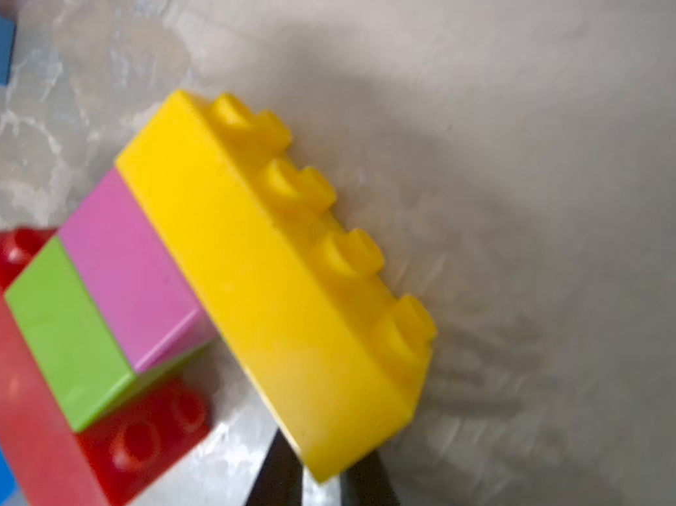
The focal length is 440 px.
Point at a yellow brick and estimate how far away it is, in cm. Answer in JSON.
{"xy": [326, 341], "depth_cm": 7.1}
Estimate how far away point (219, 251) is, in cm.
7.8
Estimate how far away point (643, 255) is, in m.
0.082
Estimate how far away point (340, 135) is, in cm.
10.3
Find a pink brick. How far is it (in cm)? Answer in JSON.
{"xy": [149, 306], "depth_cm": 8.4}
